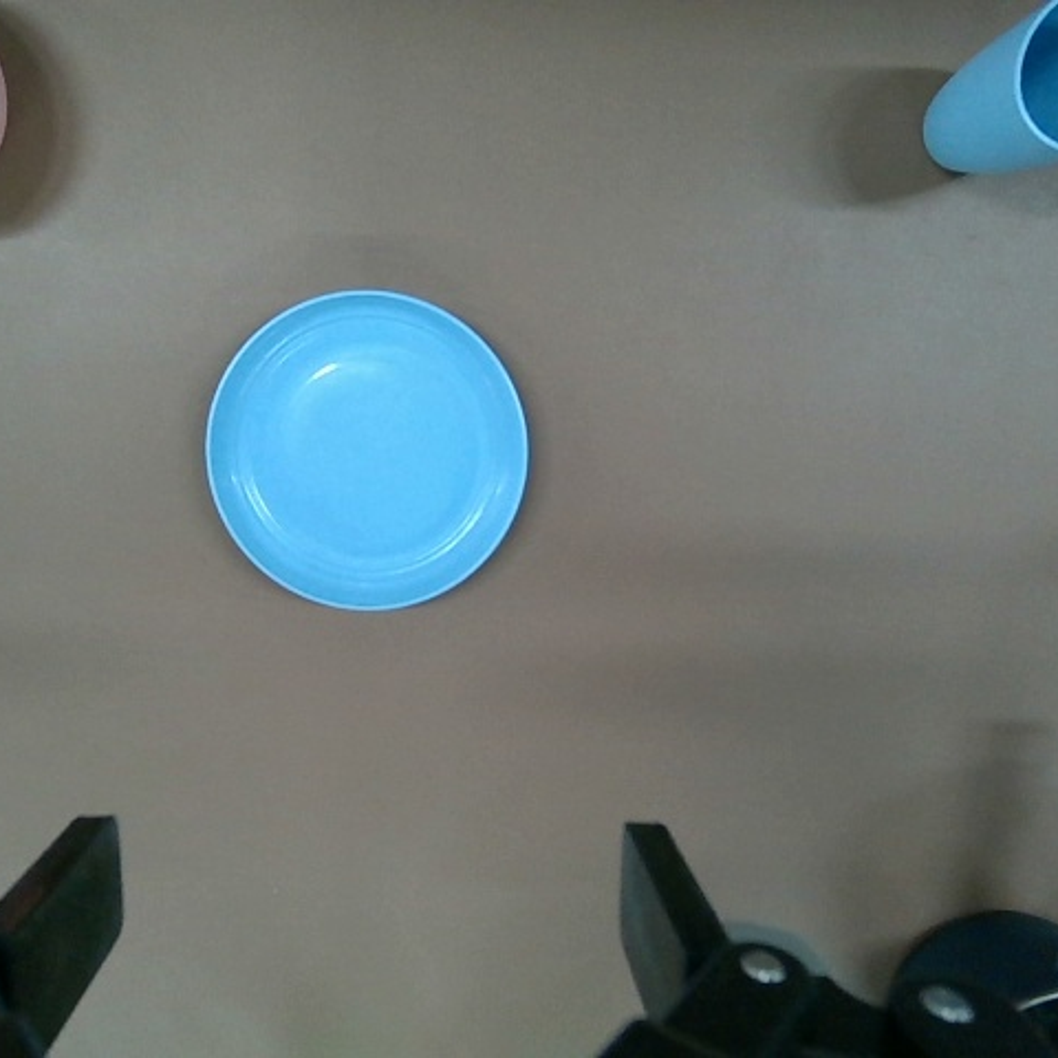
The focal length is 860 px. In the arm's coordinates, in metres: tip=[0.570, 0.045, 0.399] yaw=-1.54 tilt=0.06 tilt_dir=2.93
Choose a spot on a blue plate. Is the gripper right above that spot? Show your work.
Blue plate: at (369, 430)
Where the gripper would land: (421, 518)
Error right in the image ≈ -0.033 m
Error up in the image ≈ 0.057 m
Image right, in the arm's axes = (cos(yaw), sin(yaw)) = (cos(-1.54), sin(-1.54)) = (0.031, -1.000)
Image up, in the arm's axes = (-sin(yaw), cos(yaw)) = (1.000, 0.031)
Move = error right × image right + error up × image up = -0.033 × (0.031, -1.000) + 0.057 × (1.000, 0.031) = (0.056, 0.035) m
New position = tip + move = (0.570, 0.045) + (0.056, 0.035) = (0.626, 0.080) m
Distance to move = √(0.056² + 0.035²) = 0.066 m
Lined up (within 0.02 m)? 0.066 ≥ 0.02, so no
